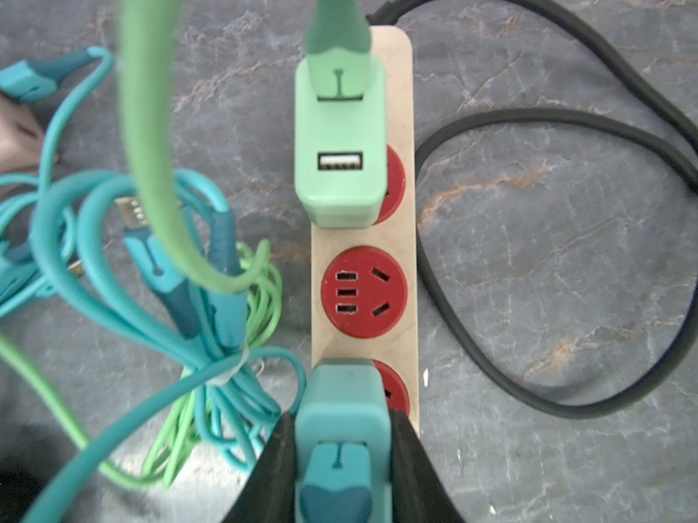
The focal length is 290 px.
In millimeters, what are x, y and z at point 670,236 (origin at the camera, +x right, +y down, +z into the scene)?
(204, -15, 191)

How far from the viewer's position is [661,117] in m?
0.192

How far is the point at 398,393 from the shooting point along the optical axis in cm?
11.4

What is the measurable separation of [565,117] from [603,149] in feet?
0.107

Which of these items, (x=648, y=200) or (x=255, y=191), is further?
(x=648, y=200)

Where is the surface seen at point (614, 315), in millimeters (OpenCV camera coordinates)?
(163, 31, 185)

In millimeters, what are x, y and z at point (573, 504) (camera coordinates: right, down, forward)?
(134, 136, 179)

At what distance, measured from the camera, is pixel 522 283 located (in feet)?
0.578

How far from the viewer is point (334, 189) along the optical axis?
0.079 meters

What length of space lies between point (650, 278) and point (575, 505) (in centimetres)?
13.8

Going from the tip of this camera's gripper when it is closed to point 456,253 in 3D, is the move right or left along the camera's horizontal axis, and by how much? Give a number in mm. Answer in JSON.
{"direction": "right", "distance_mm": 64}

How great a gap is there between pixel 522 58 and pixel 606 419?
0.210 m

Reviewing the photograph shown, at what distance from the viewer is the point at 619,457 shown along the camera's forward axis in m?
0.184

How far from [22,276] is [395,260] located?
0.165 metres

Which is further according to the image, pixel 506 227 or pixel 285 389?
pixel 506 227

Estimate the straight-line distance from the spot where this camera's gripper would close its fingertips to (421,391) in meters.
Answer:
0.084

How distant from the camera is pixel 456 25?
6.79 inches

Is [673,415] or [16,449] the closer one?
[16,449]

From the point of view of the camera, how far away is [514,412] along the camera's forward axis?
174 millimetres

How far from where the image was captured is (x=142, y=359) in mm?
144

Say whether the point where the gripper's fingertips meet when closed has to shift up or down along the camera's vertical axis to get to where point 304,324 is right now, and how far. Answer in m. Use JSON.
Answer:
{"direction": "up", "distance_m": 0.019}

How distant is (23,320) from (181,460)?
0.101 meters

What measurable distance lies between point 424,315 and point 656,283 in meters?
0.153

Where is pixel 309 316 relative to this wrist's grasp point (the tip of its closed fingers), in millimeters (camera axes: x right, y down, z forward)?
(-19, -23, 62)

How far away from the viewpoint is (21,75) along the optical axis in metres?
0.122
